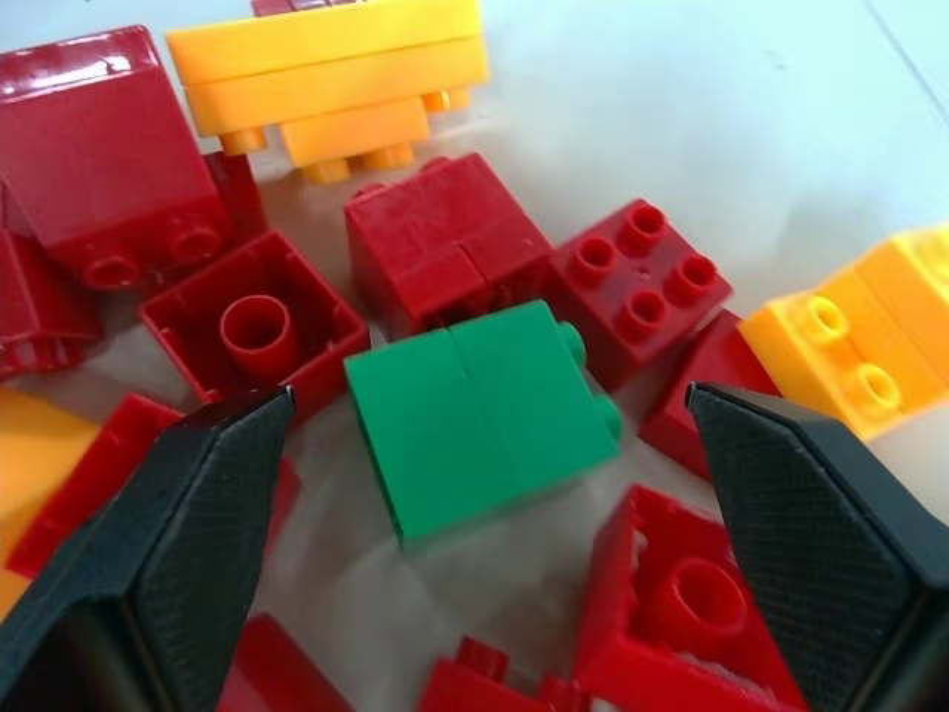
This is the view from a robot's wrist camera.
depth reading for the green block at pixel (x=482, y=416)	0.10 m
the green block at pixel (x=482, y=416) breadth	0.04 m
